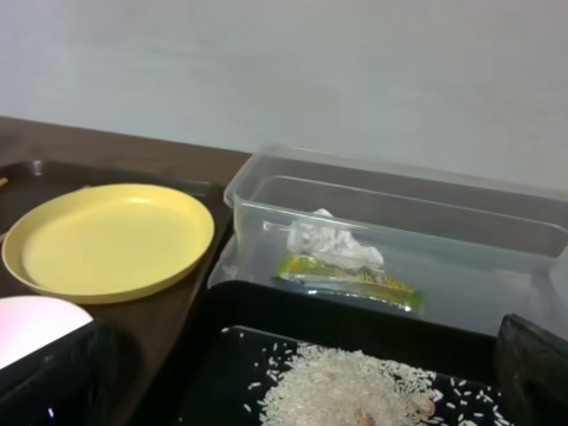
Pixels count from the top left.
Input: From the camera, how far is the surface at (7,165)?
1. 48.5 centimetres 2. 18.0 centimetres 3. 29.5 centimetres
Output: 1.
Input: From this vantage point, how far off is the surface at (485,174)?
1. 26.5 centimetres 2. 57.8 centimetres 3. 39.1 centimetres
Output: 2.
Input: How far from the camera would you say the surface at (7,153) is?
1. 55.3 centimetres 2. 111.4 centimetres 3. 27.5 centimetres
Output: 1.
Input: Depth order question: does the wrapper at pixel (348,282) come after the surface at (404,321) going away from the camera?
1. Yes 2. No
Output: 1.
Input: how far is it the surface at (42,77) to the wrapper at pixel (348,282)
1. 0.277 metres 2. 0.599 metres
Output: 2.
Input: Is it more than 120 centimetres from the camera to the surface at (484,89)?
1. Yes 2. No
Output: 2.
